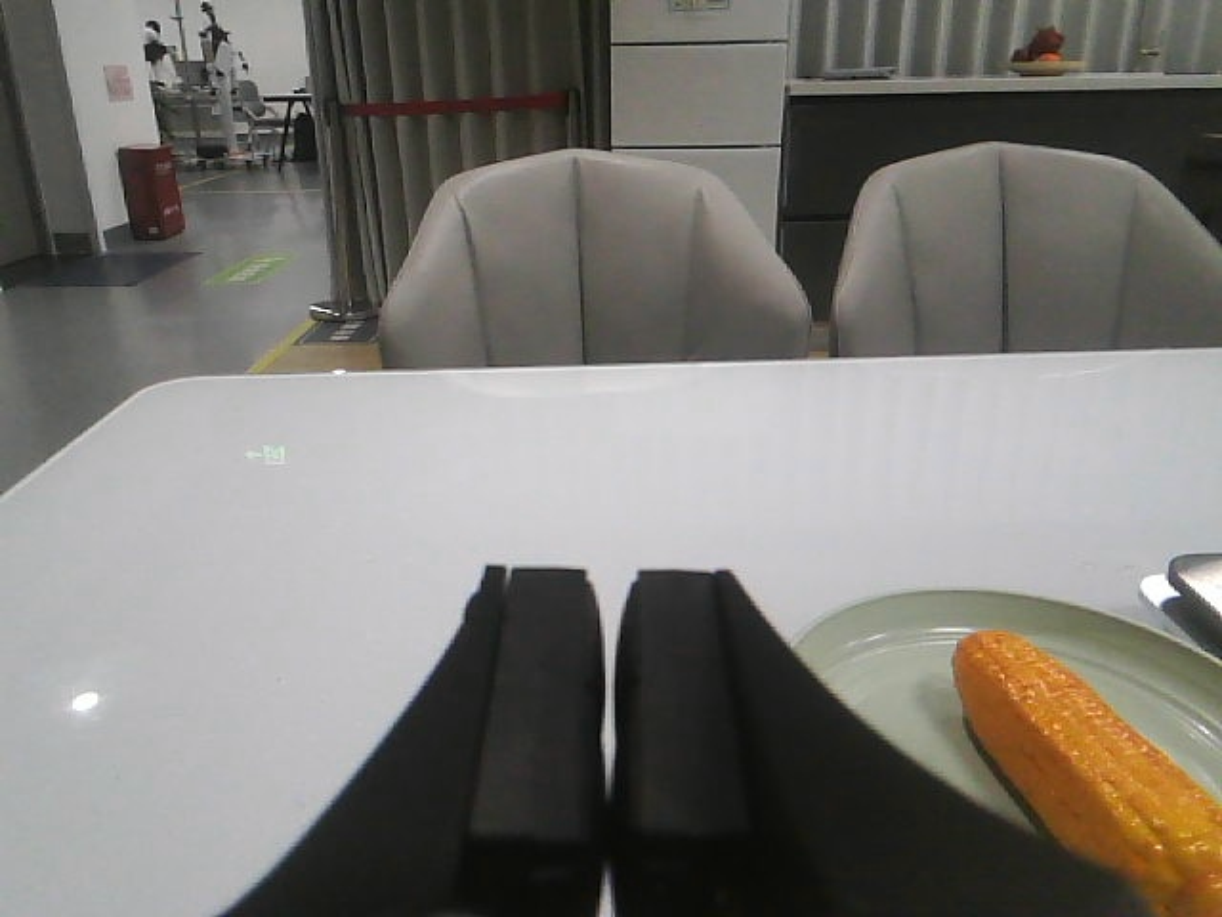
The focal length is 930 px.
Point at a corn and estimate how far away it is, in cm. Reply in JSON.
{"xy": [1104, 791], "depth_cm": 29.9}
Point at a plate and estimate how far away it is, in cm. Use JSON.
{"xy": [881, 650], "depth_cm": 42.3}
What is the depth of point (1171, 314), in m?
1.110
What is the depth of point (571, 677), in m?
0.091
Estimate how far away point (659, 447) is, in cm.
69.5
